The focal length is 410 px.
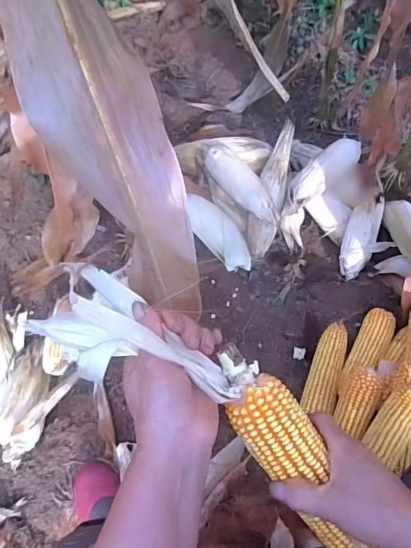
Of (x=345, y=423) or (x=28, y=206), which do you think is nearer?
(x=345, y=423)

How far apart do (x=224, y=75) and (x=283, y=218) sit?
0.610 meters

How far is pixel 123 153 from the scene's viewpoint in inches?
15.04

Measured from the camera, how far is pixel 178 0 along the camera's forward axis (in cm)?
146.4

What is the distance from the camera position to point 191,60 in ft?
4.526

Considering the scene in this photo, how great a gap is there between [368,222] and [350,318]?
0.215 meters

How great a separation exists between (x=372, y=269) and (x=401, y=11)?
0.476 metres

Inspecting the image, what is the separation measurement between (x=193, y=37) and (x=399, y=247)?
1010 millimetres

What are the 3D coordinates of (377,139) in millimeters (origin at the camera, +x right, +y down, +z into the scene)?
(389, -302, 922)

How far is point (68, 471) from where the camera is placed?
817mm

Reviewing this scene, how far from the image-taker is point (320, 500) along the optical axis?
31.0cm

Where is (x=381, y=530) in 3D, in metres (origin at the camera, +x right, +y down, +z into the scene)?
(0.130, 0.189, 0.281)

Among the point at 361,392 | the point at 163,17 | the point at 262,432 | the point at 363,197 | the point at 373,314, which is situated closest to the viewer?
the point at 262,432

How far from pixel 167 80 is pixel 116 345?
1206 millimetres

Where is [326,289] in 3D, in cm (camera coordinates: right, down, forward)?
(27.3, 3.5, 90.1)

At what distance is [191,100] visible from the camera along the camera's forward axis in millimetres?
1289

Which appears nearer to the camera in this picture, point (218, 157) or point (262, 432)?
point (262, 432)

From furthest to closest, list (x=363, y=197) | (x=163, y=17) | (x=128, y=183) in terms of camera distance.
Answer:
1. (x=163, y=17)
2. (x=363, y=197)
3. (x=128, y=183)

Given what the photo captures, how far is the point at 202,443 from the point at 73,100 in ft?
0.940

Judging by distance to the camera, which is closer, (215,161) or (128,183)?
(128,183)

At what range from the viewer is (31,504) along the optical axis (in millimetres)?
814

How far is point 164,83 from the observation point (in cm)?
133.8

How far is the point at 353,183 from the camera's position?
941 millimetres
